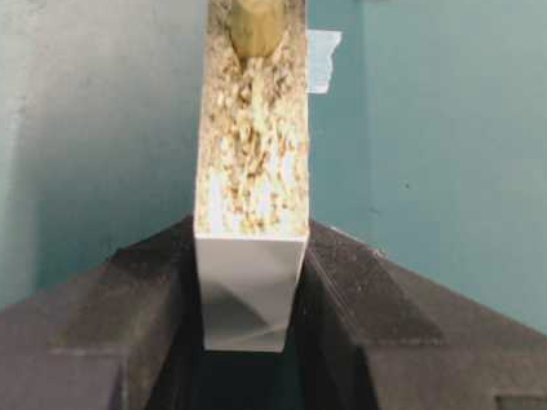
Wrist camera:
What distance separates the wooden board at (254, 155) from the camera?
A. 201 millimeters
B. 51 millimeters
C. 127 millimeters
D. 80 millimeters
C
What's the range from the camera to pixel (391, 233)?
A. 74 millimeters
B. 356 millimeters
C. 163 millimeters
C
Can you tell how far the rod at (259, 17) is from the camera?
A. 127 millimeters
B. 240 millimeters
A
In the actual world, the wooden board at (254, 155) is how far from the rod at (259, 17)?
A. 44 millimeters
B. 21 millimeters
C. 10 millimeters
B
